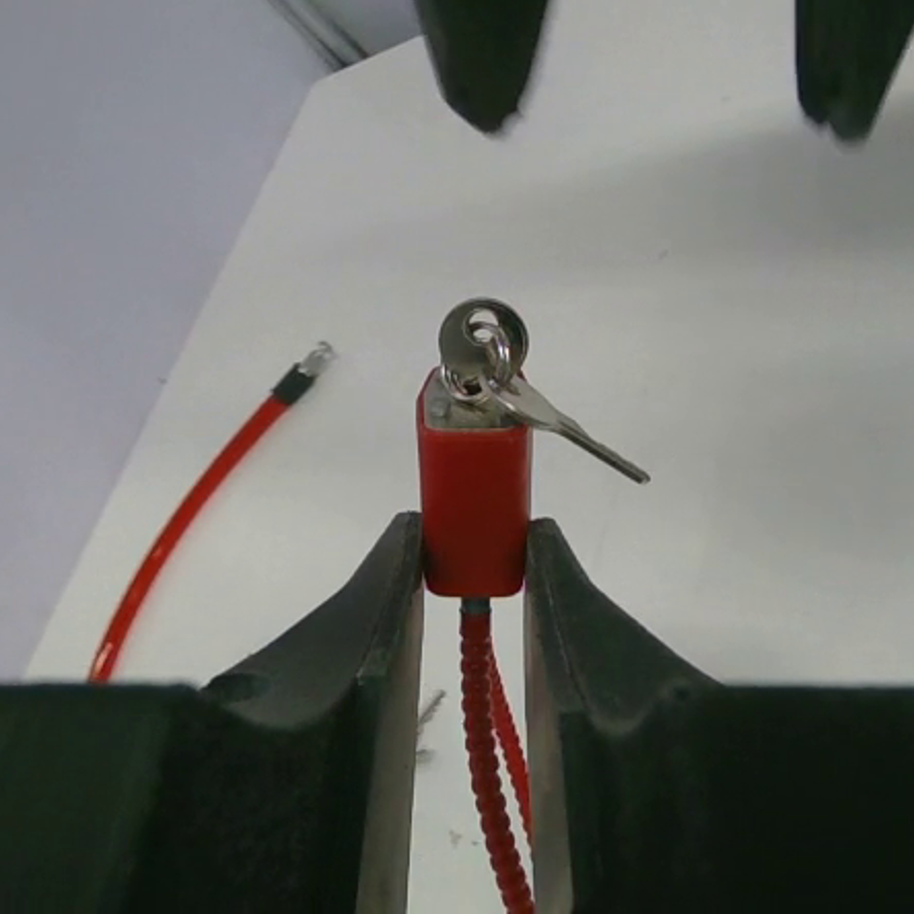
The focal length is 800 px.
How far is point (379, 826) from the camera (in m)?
0.064
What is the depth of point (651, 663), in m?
0.082
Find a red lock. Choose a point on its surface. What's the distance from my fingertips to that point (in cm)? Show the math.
Where the fingertips would meet: pixel (474, 530), depth ≈ 14.9 cm
Red lock: pixel (474, 451), depth ≈ 12.1 cm
Forward = object depth − fingertip depth = 12.1 − 14.9 = -2.8 cm
Right of the fingertips ≈ 0.1 cm
Down from the fingertips ≈ -1.5 cm
Straight-line distance = √(forward² + right² + down²) = √((-2.8)² + 0.1² + (-1.5)²) = 3.2 cm
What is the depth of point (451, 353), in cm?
12.6
